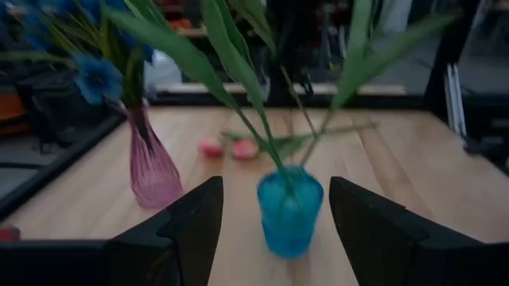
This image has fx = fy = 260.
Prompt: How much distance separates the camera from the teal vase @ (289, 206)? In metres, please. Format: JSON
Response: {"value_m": 0.254}

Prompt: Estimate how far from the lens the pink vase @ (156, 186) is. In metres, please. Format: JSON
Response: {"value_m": 0.353}

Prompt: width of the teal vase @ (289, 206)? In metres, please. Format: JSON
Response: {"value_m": 0.058}

